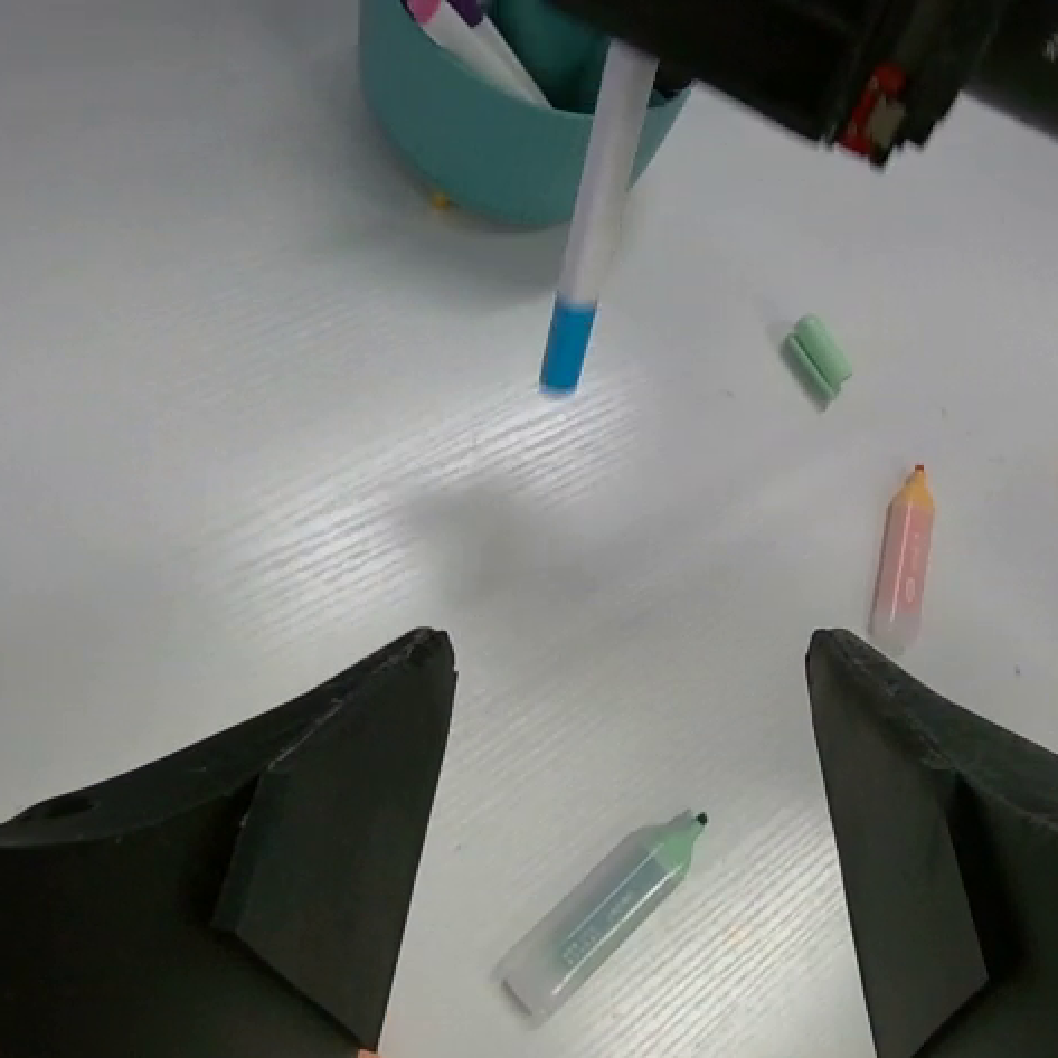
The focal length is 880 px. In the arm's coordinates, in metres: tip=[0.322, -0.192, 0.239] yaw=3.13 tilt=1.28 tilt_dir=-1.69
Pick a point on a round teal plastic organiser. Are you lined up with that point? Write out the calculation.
Round teal plastic organiser: at (479, 157)
Spot straight below the gripper: (447, 782)
Gap right in the picture: about -0.018 m (measured parallel to the ground, though from here the point appears right of the landing spot)
Gap up in the picture: about 0.248 m
Picture right, in the arm's axes = (cos(yaw), sin(yaw)) = (cos(3.13), sin(3.13)) = (-1.000, 0.012)
Picture up, in the arm's axes = (-sin(yaw), cos(yaw)) = (-0.012, -1.000)
Move = gap right * picture right + gap up * picture up = -0.018 * (-1.000, 0.012) + 0.248 * (-0.012, -1.000) = (0.015, -0.248) m
Target = tip + move = (0.322, -0.192) + (0.015, -0.248) = (0.337, -0.440) m
Length of the move = sqrt(0.015^2 + (-0.248)^2) = 0.248 m
Lined up (within 0.02 m)? 0.248 >= 0.02, so no
